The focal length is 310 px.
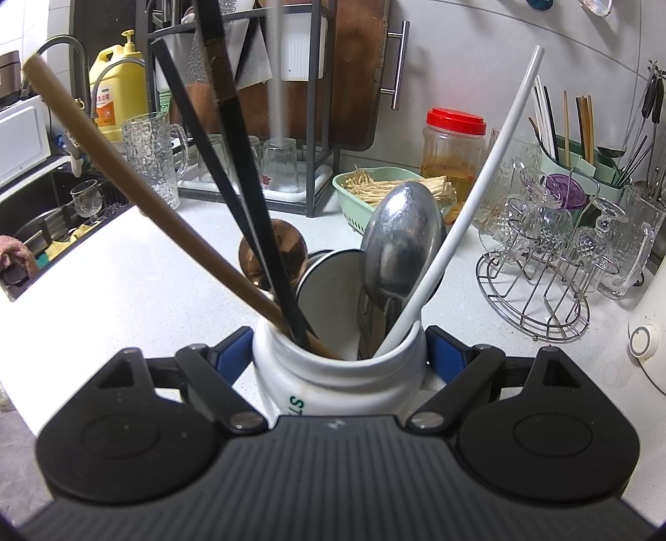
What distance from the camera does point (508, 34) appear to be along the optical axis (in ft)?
1.09

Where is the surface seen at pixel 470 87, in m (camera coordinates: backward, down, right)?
(-0.406, -0.270, 0.215)

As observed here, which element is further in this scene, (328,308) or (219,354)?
(328,308)

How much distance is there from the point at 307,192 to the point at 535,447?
402mm

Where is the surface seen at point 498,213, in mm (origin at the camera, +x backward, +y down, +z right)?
(-335, -52, 195)

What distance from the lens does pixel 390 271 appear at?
110mm

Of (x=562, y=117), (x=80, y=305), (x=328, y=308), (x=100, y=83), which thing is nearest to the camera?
(x=328, y=308)

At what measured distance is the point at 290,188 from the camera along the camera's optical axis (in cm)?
47.7

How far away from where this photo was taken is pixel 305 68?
331 mm

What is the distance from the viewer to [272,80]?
377mm

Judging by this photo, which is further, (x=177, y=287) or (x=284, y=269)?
(x=177, y=287)

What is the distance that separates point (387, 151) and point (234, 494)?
54.0 centimetres

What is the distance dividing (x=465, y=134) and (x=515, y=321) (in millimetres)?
254

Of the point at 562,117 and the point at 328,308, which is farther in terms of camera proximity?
the point at 562,117

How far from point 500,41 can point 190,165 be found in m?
0.57

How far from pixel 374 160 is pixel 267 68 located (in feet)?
0.83

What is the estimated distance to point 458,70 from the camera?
1.307 feet

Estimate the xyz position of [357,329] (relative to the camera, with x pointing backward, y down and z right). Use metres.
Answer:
(-0.129, 0.031, 0.009)

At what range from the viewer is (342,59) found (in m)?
0.40

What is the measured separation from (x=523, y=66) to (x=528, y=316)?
38.4 cm

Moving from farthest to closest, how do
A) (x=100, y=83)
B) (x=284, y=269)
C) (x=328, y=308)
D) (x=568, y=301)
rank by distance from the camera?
1. (x=100, y=83)
2. (x=568, y=301)
3. (x=328, y=308)
4. (x=284, y=269)

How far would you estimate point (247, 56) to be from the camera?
0.35 metres

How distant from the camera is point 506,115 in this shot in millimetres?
410
